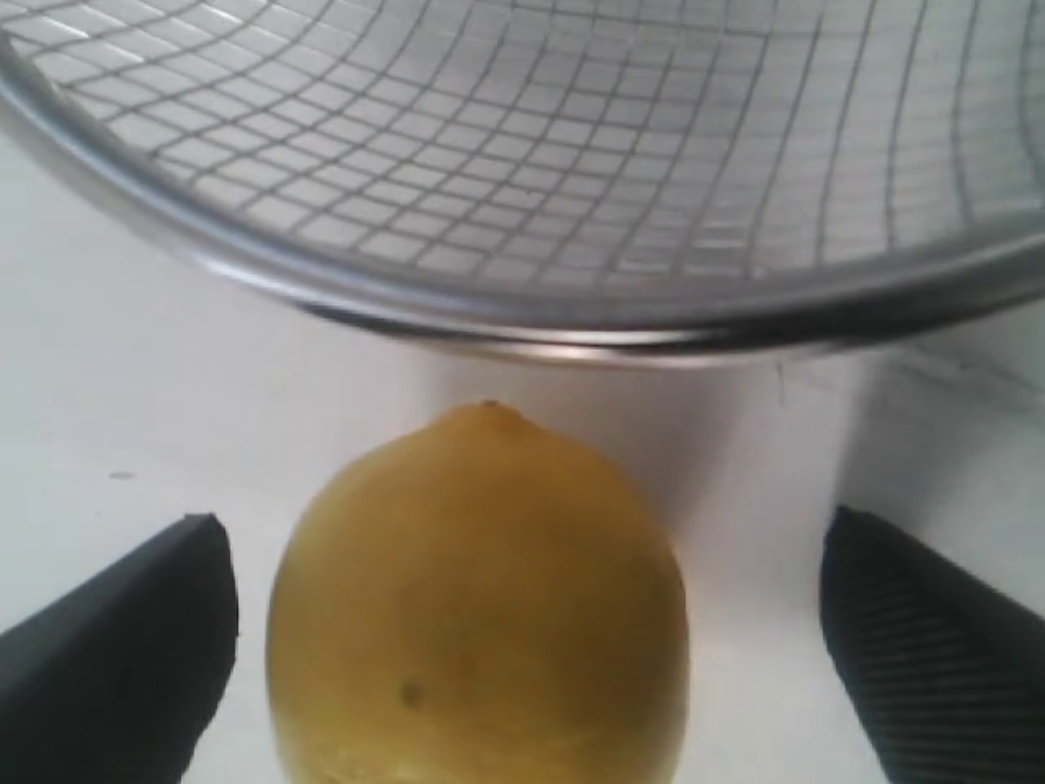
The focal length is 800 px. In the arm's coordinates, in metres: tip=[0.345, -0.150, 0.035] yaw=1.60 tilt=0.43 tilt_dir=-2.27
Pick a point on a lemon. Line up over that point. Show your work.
Lemon: at (477, 606)
Going straight down, the gripper lands at: (531, 570)
Gap right in the picture: about 0.003 m
Gap up in the picture: about 0.006 m (measured parallel to the ground, though from here the point appears below the landing spot)
Picture right, in the arm's axes = (cos(yaw), sin(yaw)) = (cos(1.60), sin(1.60)) = (-0.029, 1.000)
Picture up, in the arm's axes = (-sin(yaw), cos(yaw)) = (-1.000, -0.029)
Move = gap right * picture right + gap up * picture up = 0.003 * (-0.029, 1.000) + 0.006 * (-1.000, -0.029) = (-0.006, 0.003) m
Target = tip + move = (0.345, -0.150) + (-0.006, 0.003) = (0.339, -0.147) m
Length of the move = sqrt((-0.006)^2 + 0.003^2) = 0.007 m
Already lined up (within 0.02 m)? 0.007 < 0.02, so yes
